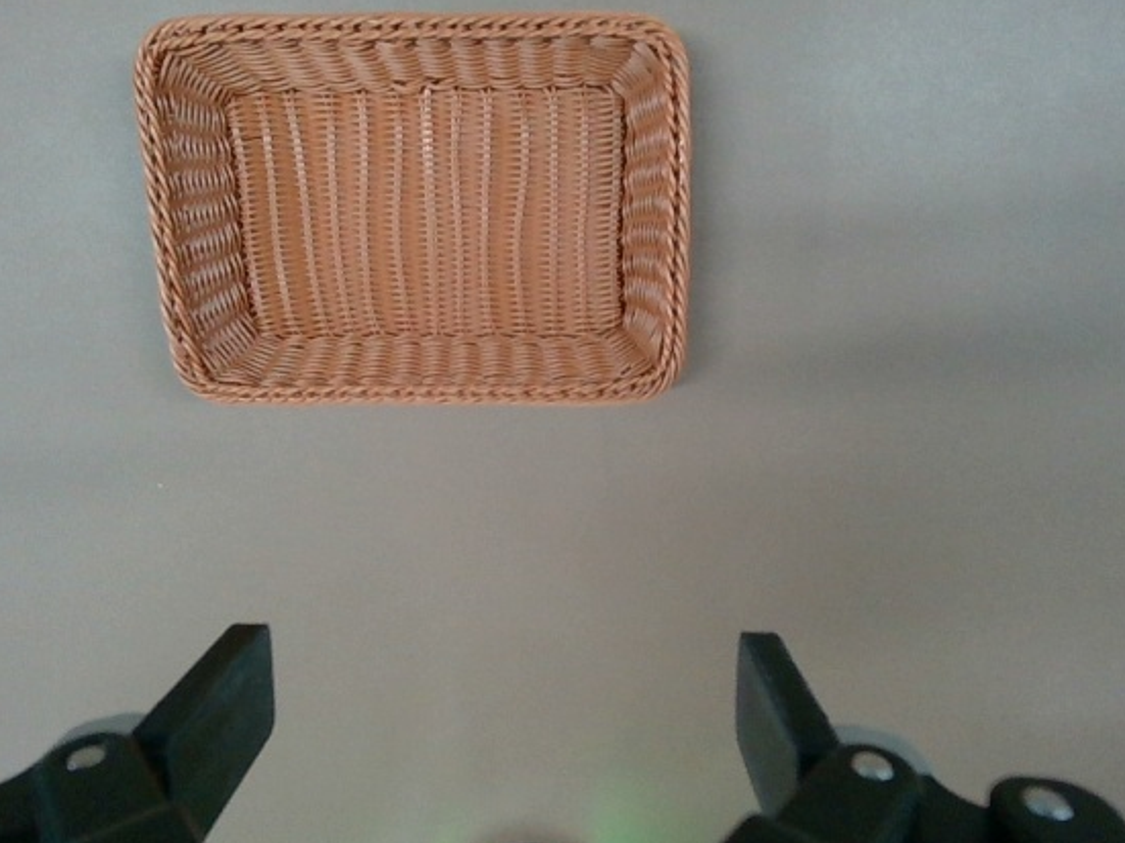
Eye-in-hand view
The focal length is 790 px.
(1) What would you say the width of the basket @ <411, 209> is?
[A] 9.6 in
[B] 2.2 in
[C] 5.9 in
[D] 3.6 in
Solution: A
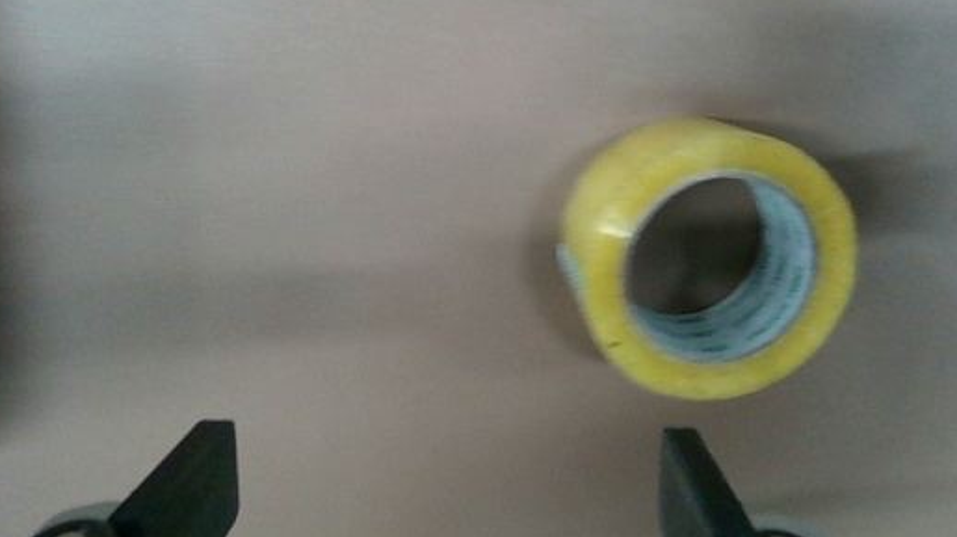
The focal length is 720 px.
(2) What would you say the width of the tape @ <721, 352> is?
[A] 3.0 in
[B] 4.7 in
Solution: B
